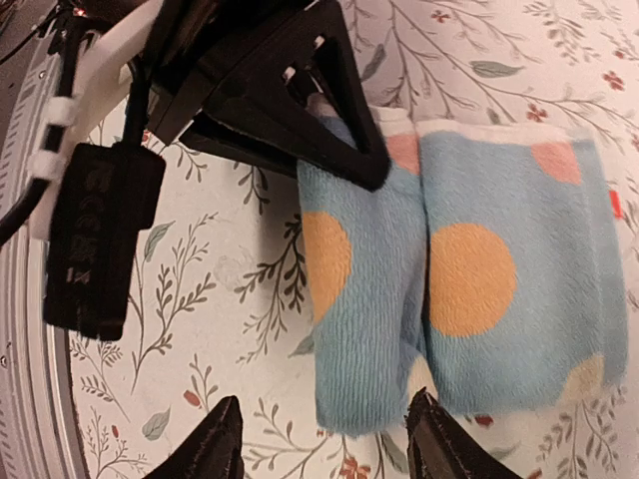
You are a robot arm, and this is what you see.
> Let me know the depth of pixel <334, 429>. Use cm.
10.6 centimeters
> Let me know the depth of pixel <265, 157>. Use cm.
12.9 centimeters
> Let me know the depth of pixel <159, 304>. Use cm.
17.1 centimeters
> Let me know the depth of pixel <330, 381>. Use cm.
10.8 centimeters
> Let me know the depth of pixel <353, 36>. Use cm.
18.3 centimeters
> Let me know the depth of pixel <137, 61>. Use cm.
8.9 centimeters
